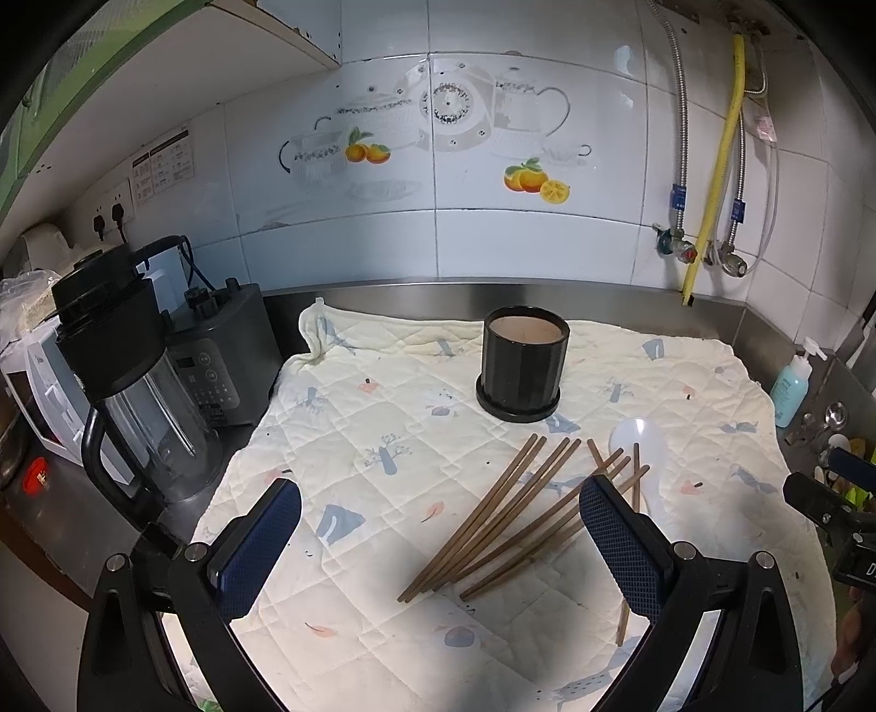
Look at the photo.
Edge to edge, the black cylindrical holder located at (527, 386) spans 95 mm.
